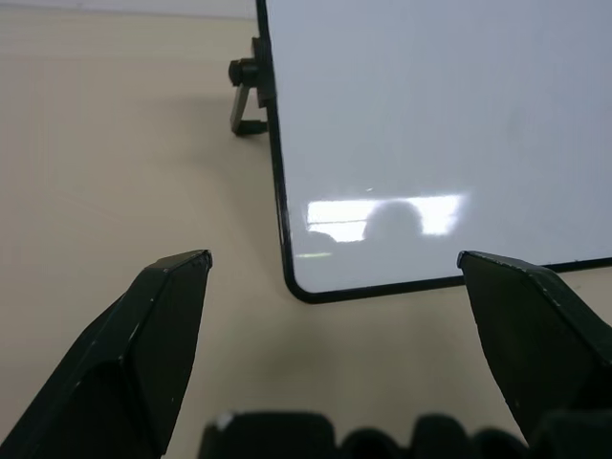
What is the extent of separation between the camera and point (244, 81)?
0.181 meters

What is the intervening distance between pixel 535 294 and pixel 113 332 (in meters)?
0.076

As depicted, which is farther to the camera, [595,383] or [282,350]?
[282,350]

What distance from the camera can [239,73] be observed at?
17.9 centimetres

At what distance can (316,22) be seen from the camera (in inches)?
7.43

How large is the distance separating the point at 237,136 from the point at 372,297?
5.51 inches

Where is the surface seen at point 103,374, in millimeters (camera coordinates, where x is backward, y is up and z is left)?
(-59, -22, 32)

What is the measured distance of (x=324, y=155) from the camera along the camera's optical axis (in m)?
0.180

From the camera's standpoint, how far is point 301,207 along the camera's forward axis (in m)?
0.173

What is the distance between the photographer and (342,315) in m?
0.161

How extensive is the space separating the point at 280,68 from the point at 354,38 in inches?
1.66

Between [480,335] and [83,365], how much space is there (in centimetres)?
8.4

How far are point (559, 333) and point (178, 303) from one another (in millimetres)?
72

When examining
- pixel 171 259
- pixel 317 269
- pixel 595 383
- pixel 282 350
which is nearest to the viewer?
pixel 595 383

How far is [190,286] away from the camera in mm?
87

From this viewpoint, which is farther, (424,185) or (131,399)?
(424,185)

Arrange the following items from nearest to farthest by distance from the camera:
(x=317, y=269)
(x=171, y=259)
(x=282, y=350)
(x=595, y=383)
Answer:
(x=595, y=383)
(x=171, y=259)
(x=282, y=350)
(x=317, y=269)

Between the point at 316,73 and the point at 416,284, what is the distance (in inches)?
4.43

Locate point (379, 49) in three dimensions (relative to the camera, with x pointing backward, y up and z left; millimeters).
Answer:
(-192, 93, -38)

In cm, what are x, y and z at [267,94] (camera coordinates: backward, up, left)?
(-17.9, 6.5, 1.8)

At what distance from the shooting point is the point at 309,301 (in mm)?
163

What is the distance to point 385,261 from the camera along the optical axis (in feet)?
0.571
